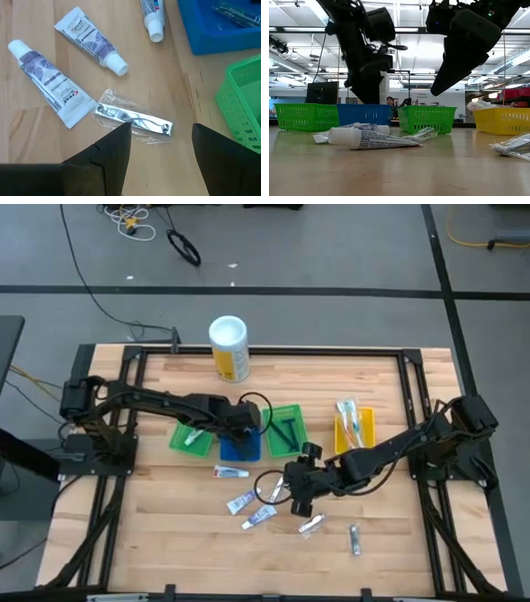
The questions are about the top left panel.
Only counting the approach direction, the green tray at (259, 103) is forward of the fingertip plane by 3.5 inches.
